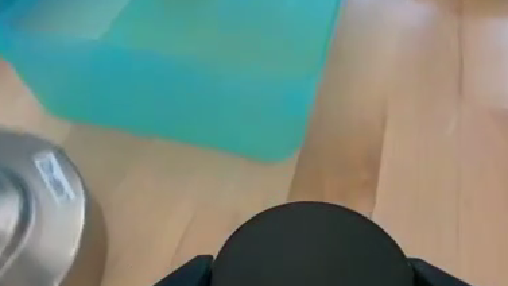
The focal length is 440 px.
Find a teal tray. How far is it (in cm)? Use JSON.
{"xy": [148, 58], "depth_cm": 21.5}
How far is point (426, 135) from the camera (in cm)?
27.5
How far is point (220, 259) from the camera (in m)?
0.099
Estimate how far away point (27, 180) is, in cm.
20.1
